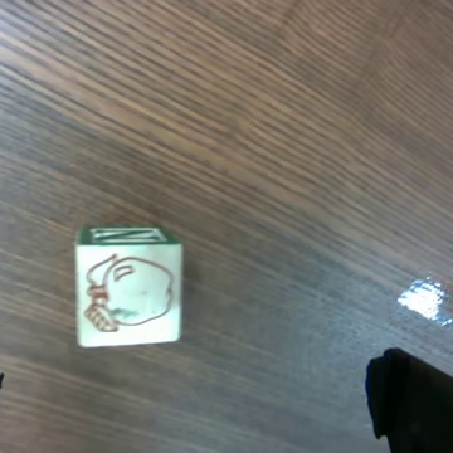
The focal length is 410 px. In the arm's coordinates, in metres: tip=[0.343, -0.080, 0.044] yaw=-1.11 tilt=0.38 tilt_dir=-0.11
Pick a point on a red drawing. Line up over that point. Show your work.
Red drawing: at (130, 290)
Where the gripper would land: (165, 328)
Offset right in the image ≈ -0.010 m
Offset up in the image ≈ 0.012 m
Image right, in the arm's axes = (cos(yaw), sin(yaw)) = (cos(-1.11), sin(-1.11)) = (0.445, -0.896)
Image up, in the arm's axes = (-sin(yaw), cos(yaw)) = (0.896, 0.445)
Move = offset right × image right + offset up × image up = -0.010 × (0.445, -0.896) + 0.012 × (0.896, 0.445) = (0.006, 0.014) m
Goal = tip + move = (0.343, -0.080) + (0.006, 0.014) = (0.349, -0.066) m
Length of the move = √(0.006² + 0.014²) = 0.015 m
Lined up before moving (within 0.02 m)? 0.015 < 0.02, so yes
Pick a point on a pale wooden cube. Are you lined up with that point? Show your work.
Pale wooden cube: at (127, 256)
Where the gripper would land: (165, 328)
Offset right in the image ≈ -0.010 m
Offset up in the image ≈ 0.022 m
Image right, in the arm's axes = (cos(yaw), sin(yaw)) = (cos(-1.11), sin(-1.11)) = (0.445, -0.896)
Image up, in the arm's axes = (-sin(yaw), cos(yaw)) = (0.896, 0.445)
Move = offset right × image right + offset up × image up = -0.010 × (0.445, -0.896) + 0.022 × (0.896, 0.445) = (0.015, 0.019) m
Goal = tip + move = (0.343, -0.080) + (0.015, 0.019) = (0.358, -0.061) m
Length of the move = √(0.015² + 0.019²) = 0.024 m
Lined up (within 0.02 m)? 0.024 ≥ 0.02, so no
